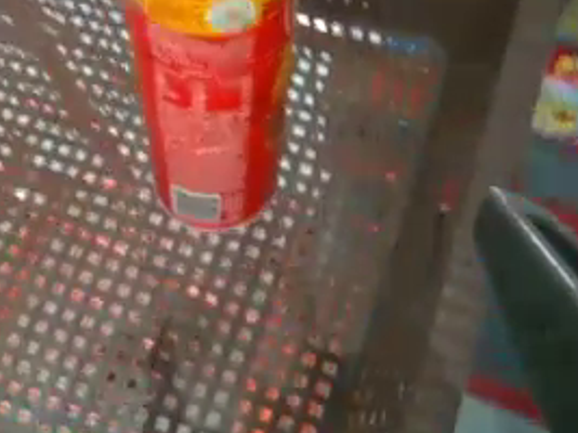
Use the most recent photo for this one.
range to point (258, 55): 24.1 centimeters.
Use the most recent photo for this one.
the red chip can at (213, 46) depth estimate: 22.9 centimeters.
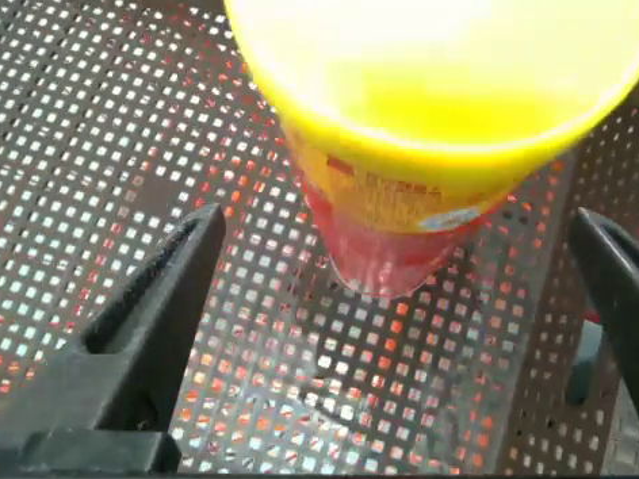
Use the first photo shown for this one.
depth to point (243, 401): 33.5 centimeters.
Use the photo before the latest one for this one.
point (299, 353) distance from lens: 34.8 centimeters.
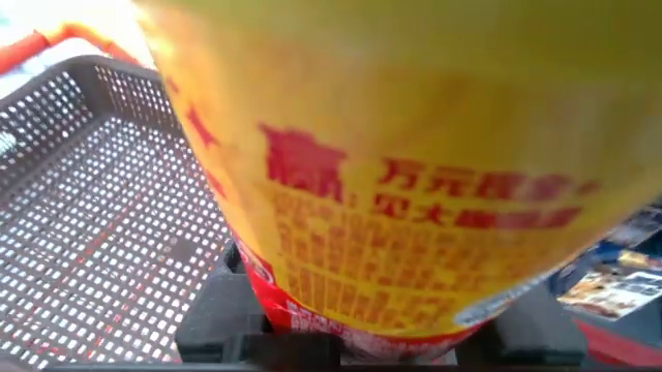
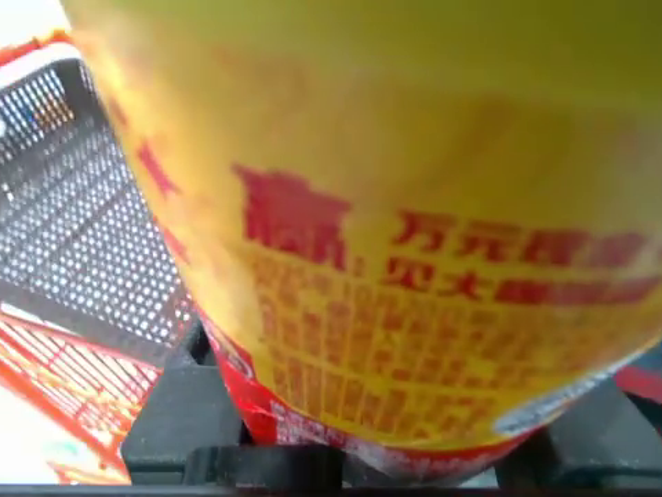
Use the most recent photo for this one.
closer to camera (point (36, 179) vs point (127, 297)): Point (127, 297).
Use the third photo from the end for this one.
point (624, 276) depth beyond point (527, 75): 3.2 centimeters.
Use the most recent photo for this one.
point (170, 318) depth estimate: 41.7 centimeters.
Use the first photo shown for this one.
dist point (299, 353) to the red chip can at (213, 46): 17.2 centimeters.
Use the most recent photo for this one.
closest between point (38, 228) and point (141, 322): Point (141, 322).
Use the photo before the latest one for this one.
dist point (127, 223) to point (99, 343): 12.2 centimeters.
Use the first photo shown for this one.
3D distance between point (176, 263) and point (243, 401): 7.7 centimeters.
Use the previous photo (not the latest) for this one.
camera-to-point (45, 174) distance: 39.9 centimeters.
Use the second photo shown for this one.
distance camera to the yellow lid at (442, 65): 6.2 centimeters.
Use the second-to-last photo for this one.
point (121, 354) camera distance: 29.6 centimeters.
